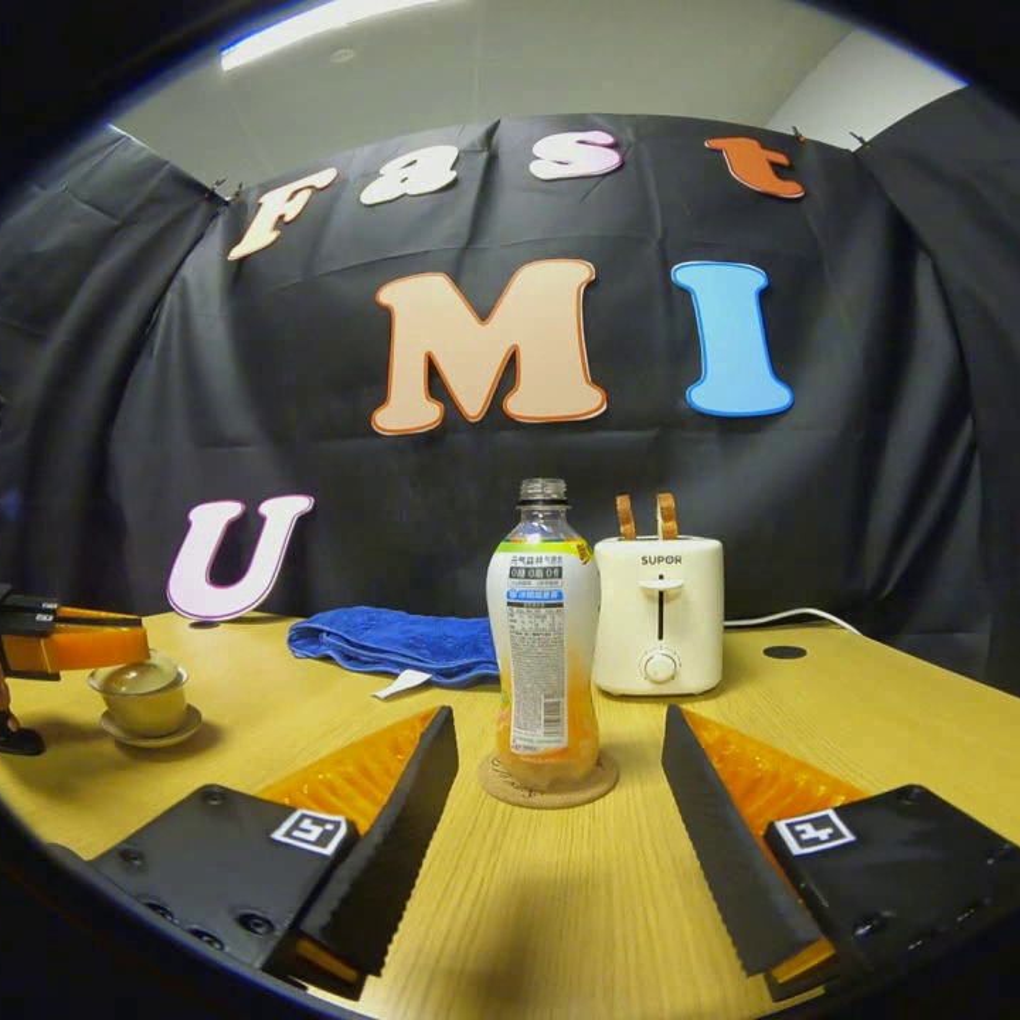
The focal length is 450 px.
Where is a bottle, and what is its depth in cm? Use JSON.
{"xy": [540, 575], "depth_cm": 22.3}
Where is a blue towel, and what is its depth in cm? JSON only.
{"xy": [376, 639], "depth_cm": 51.0}
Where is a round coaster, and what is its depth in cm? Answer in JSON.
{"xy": [495, 781], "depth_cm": 25.6}
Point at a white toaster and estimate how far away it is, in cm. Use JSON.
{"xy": [659, 649], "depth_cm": 39.3}
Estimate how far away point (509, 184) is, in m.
0.703
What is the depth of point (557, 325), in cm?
67.1
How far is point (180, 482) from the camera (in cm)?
76.7
